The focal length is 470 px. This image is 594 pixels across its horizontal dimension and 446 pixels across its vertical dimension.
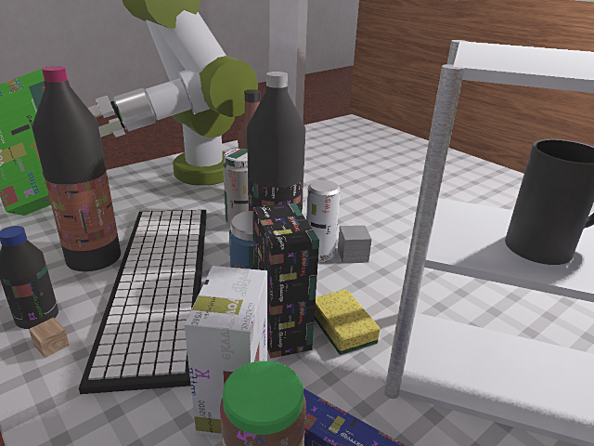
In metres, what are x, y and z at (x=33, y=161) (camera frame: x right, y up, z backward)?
(-0.472, 0.111, -0.848)

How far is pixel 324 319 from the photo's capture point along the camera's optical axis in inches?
25.57

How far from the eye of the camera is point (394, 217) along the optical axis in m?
0.962

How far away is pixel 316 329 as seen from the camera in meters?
0.667

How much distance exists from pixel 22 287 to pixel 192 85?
48.1cm

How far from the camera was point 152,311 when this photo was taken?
0.662 m

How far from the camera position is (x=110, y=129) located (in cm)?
95.2

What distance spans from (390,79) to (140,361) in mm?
1137

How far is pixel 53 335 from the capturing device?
60.1 cm

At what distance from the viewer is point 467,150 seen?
129.3 cm

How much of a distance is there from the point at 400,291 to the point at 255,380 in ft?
1.287

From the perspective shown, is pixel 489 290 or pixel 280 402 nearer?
pixel 280 402

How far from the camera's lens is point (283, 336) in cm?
60.3

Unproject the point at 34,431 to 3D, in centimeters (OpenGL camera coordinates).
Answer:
(-28.4, -22.6, -51.2)

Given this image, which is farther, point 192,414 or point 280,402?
point 192,414

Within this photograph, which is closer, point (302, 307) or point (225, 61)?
point (302, 307)

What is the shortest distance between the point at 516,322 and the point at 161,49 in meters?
0.799
